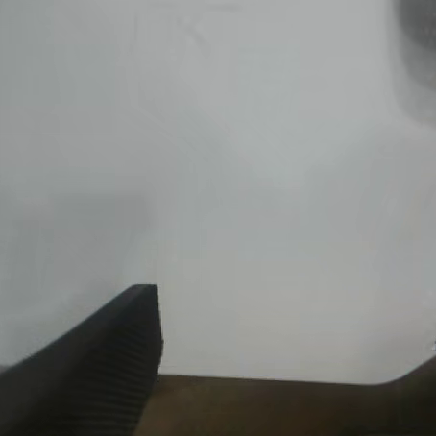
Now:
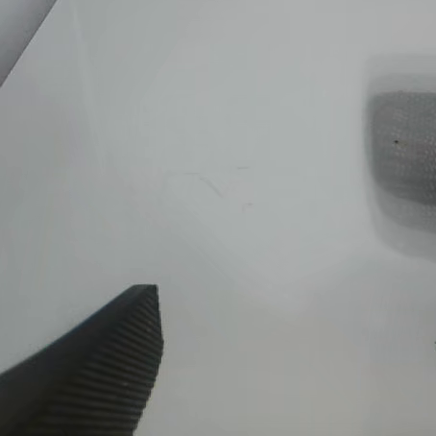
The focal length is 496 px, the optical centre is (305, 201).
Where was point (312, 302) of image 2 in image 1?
[317, 183]
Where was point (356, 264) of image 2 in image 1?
[370, 136]
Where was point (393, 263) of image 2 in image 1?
[414, 135]
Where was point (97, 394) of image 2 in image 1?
on the gripper
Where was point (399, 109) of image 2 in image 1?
out of view
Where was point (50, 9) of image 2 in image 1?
out of view
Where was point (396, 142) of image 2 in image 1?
out of view
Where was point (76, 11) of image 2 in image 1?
out of view
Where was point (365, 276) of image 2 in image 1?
[380, 151]
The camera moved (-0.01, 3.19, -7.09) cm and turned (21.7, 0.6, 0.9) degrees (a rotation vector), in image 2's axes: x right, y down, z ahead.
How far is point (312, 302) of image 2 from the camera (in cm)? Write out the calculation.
In image 1: (317, 183)
Lens distortion: small
Corrected for the turn = (317, 183) rotated by (-21.7, -0.6, -0.9) degrees = (314, 378)
Disparity in y = 378 − 302 = 76 px
Pixels from centre = 378 − 201 = 177 px
Depth = (focal length × move down − pixels from centre × move ahead) ÷ disparity = (496 × 3.19 − 177 × (-7.09)) ÷ 76 = (1582.24 − (-1254.93)) ÷ 76 = 2837.17 ÷ 76 = 37.3 cm
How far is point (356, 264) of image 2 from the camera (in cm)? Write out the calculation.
In image 1: (370, 136)
Lens distortion: small
Corrected for the turn = (370, 136) rotated by (-21.7, -0.6, -0.9) degrees = (367, 326)
Disparity in y = 326 − 264 = 62 px
Pixels from centre = 326 − 201 = 125 px
Depth = (focal length × move down − pixels from centre × move ahead) ÷ disparity = (496 × 3.19 − 125 × (-7.09)) ÷ 62 = (1582.24 − (-886.25)) ÷ 62 = 2468.49 ÷ 62 = 39.8 cm
